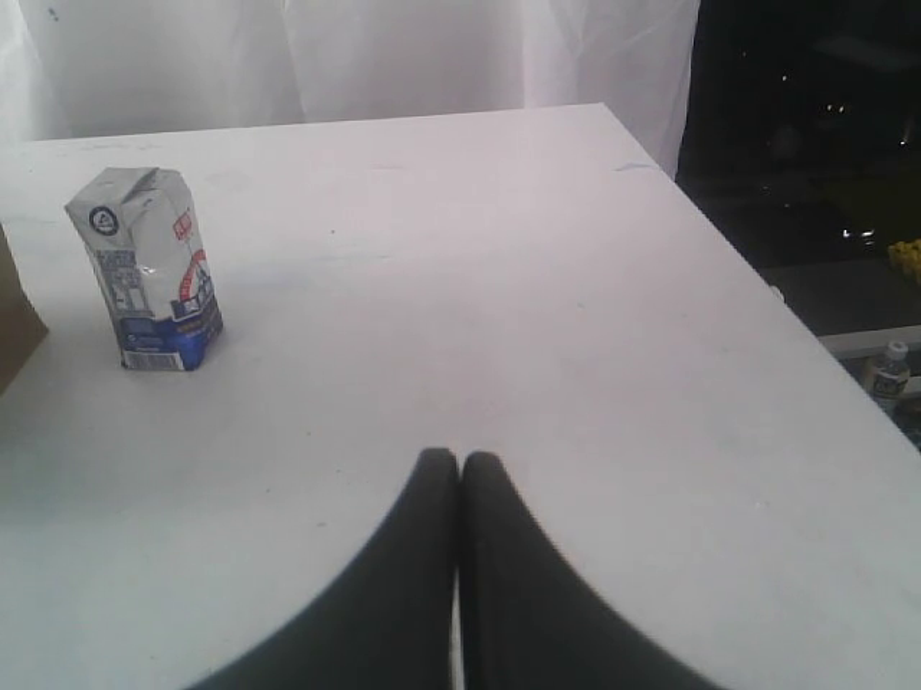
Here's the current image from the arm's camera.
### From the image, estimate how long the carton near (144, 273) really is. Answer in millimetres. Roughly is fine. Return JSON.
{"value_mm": 113}

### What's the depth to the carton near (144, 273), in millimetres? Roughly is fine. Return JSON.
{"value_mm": 364}

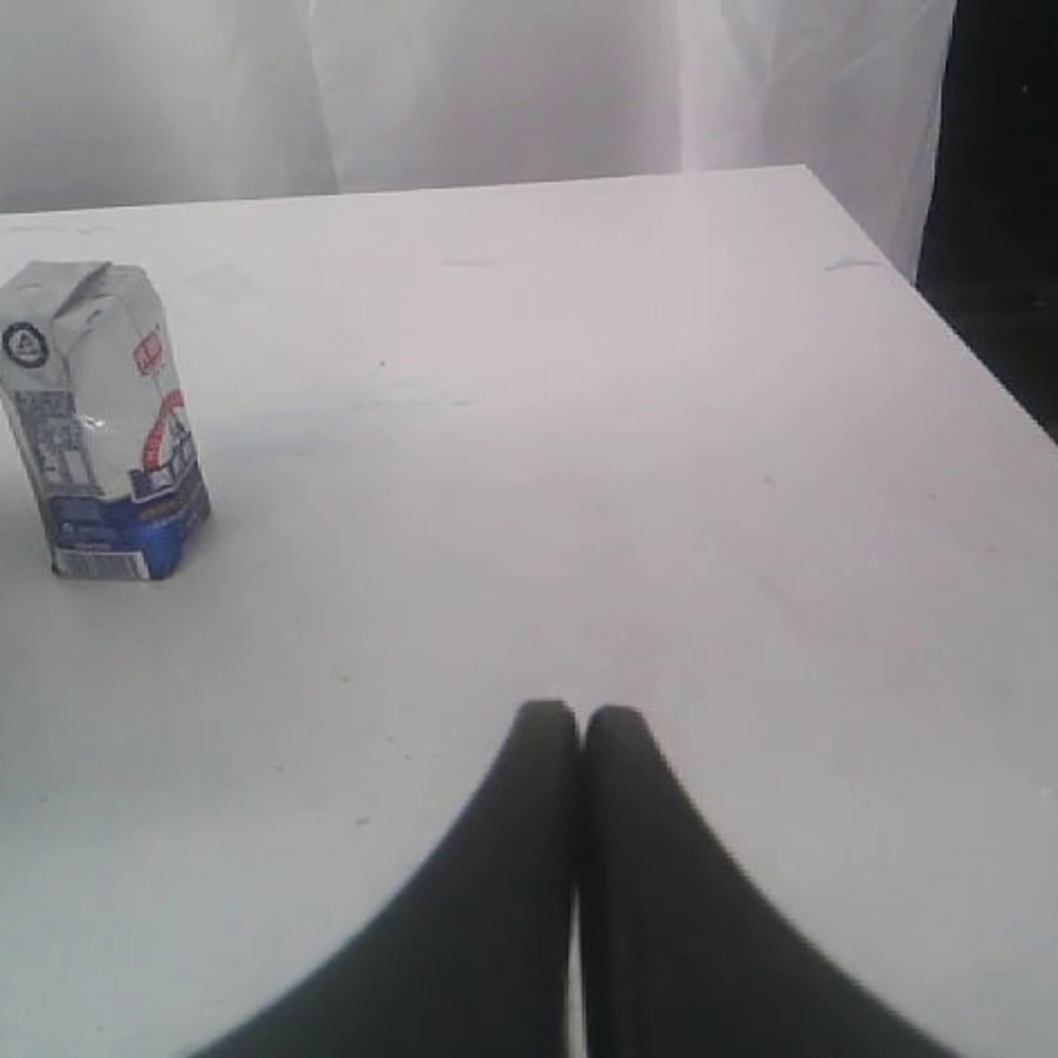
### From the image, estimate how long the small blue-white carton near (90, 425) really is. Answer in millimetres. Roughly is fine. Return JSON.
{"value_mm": 114}

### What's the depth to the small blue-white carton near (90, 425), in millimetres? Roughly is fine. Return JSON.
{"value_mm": 363}

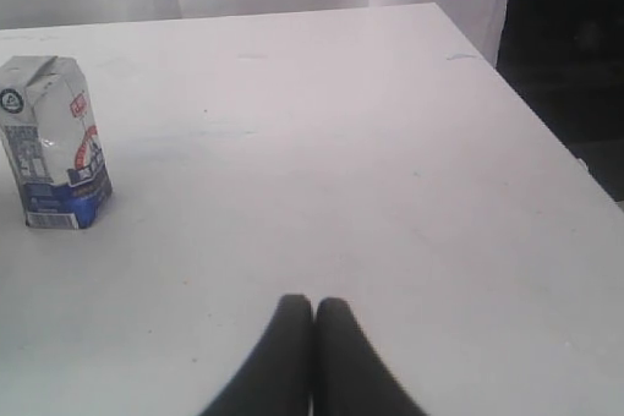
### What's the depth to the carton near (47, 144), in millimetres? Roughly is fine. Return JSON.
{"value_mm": 363}

